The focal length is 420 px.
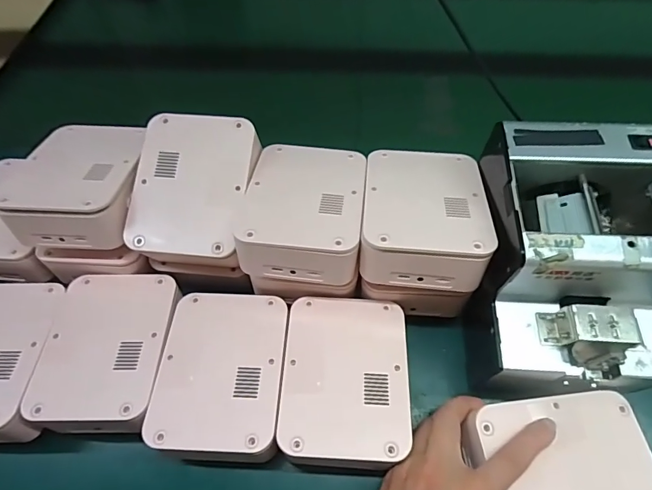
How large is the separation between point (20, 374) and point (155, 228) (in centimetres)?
15.5

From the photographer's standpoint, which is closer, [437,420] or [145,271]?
[437,420]

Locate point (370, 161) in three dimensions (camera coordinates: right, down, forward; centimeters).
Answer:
(4.0, -7.6, 37.8)

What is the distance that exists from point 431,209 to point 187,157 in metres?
0.212

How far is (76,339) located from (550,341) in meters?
0.378

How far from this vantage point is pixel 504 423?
307 millimetres

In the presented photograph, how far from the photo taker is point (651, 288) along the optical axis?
320 millimetres

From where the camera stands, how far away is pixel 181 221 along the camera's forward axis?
351 mm

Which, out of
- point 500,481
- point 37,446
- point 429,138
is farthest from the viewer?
point 429,138

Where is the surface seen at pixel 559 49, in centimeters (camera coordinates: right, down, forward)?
(45.3, -37.9, 81.3)

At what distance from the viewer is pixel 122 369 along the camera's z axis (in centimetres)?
33.5

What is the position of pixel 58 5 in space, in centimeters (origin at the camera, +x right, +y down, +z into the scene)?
(-42.7, -38.1, 67.0)

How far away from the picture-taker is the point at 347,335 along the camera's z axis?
0.348 meters

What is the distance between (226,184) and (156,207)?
6.3 cm

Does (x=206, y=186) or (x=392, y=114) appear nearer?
(x=206, y=186)

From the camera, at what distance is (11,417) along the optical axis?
316 millimetres

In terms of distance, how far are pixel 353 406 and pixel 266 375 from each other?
0.072m

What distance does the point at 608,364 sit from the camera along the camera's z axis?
30.3cm

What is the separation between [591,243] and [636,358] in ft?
0.334

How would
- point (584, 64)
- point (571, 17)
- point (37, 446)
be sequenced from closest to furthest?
point (37, 446)
point (584, 64)
point (571, 17)

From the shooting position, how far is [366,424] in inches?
12.18

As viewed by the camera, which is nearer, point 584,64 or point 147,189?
point 147,189

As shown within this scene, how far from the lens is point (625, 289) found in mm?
326
